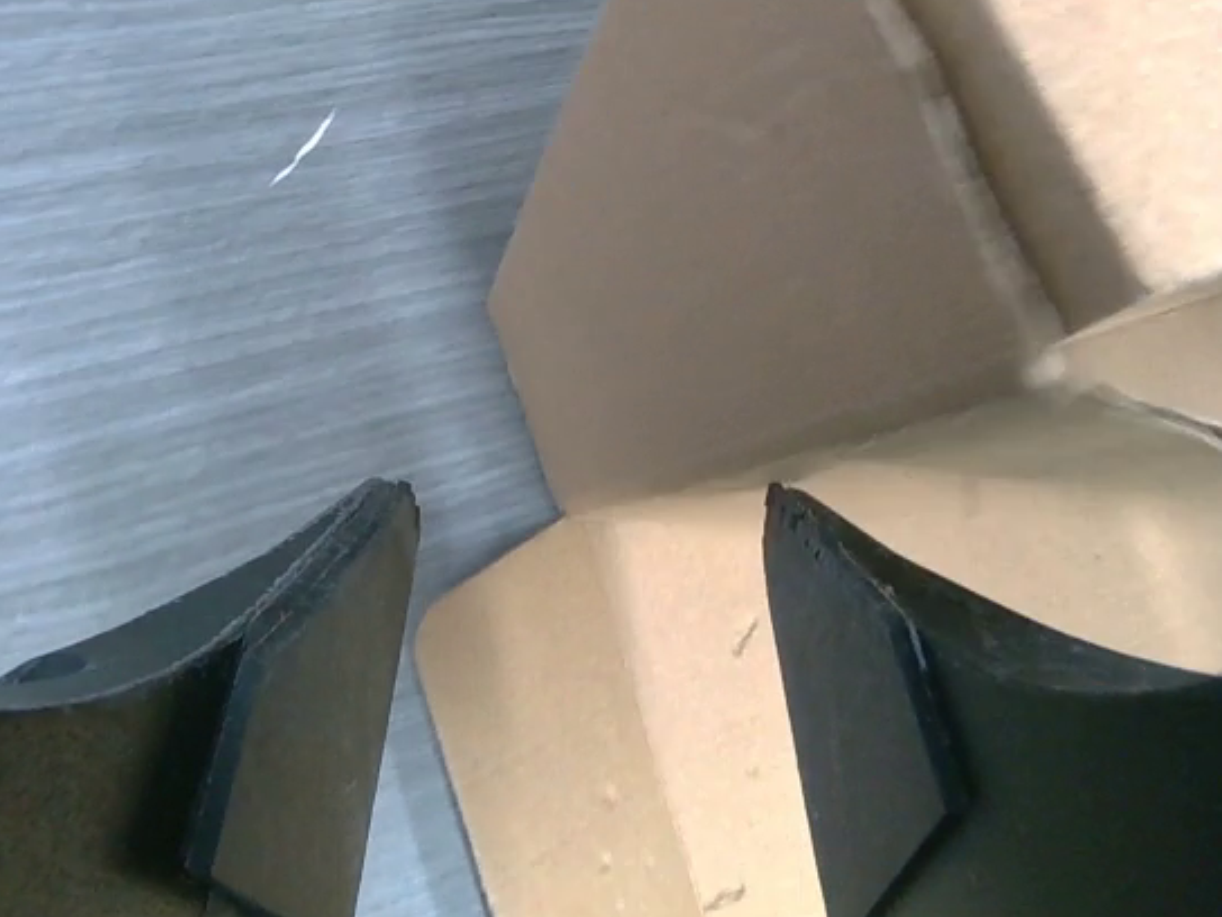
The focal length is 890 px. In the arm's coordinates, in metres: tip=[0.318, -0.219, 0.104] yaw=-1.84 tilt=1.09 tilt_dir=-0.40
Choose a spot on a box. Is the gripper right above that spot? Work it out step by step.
Box: pixel (924, 223)
Spot straight below the gripper: (511, 536)
Gap right in the picture ~ 0.013 m
Gap up in the picture ~ 0.021 m
Picture right, in the arm's axes = (cos(yaw), sin(yaw)) = (cos(-1.84), sin(-1.84)) = (-0.266, -0.964)
Picture up, in the arm's axes = (-sin(yaw), cos(yaw)) = (0.964, -0.266)
Move = gap right * picture right + gap up * picture up = 0.013 * (-0.266, -0.964) + 0.021 * (0.964, -0.266) = (0.017, -0.018) m
Goal = tip + move = (0.318, -0.219) + (0.017, -0.018) = (0.335, -0.237) m
Length of the move = sqrt(0.017**2 + (-0.018)**2) = 0.025 m
Lined up (within 0.02 m)? 0.025 >= 0.02, so no
